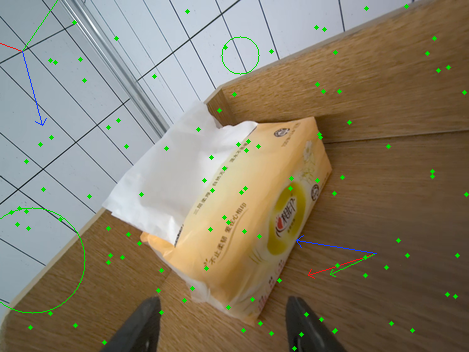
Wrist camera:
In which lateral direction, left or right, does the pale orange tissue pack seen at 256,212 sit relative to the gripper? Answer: right
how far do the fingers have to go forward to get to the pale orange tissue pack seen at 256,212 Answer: 3.8 centimetres
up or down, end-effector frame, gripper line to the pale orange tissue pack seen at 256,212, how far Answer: up by 2.4 centimetres
